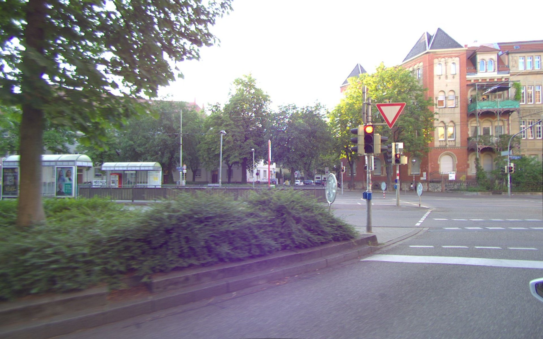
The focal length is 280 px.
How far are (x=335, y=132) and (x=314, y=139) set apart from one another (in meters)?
10.1

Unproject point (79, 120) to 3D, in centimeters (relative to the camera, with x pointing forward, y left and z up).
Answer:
(443, 308, 78)

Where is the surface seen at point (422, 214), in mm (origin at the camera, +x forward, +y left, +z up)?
(11340, -6081, -1687)

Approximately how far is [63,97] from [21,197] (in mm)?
1864

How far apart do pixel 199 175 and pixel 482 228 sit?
54247 millimetres

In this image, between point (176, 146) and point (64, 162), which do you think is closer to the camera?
point (64, 162)

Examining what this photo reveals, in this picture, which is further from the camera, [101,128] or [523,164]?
[523,164]

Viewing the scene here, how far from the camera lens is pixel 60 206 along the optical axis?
6.94 metres

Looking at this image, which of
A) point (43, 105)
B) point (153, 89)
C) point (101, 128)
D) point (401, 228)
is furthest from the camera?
point (401, 228)

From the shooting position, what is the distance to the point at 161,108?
39.4 meters

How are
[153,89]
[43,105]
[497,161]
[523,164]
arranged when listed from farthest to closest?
1. [497,161]
2. [523,164]
3. [153,89]
4. [43,105]

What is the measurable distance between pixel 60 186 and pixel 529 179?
40.3 meters

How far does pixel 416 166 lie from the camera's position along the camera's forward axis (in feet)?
119

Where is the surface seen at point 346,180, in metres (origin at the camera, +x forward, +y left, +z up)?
(46.21, -12.14, -1.48)

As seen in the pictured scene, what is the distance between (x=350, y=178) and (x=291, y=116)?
16.3 meters

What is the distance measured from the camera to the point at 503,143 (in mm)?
31597

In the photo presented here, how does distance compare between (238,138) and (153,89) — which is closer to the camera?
(153,89)

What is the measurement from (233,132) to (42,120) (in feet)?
102

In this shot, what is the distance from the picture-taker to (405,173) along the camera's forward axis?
1474 inches

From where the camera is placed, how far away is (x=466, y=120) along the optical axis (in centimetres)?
3416

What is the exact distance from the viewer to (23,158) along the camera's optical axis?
472cm

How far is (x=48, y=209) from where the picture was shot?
6489 mm

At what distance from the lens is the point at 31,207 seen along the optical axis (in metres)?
4.76
